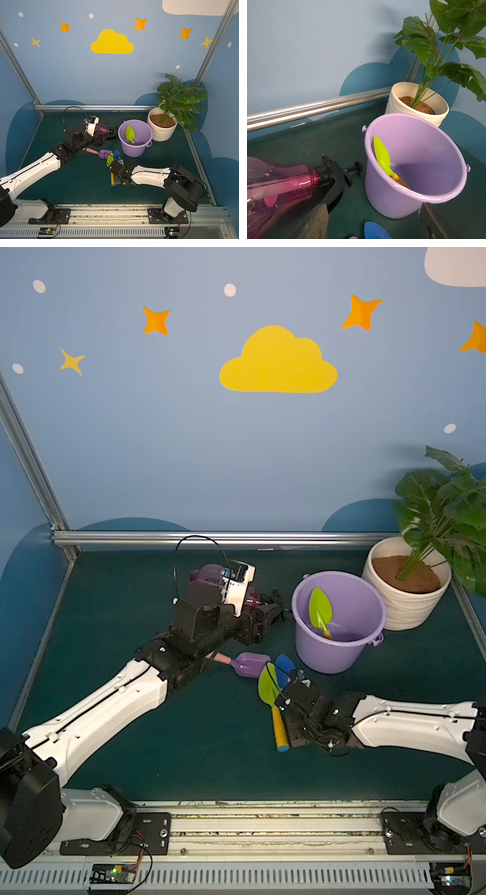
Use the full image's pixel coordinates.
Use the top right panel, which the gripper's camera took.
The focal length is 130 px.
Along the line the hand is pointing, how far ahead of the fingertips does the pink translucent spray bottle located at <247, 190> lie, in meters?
0.084
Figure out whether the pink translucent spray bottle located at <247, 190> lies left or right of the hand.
left
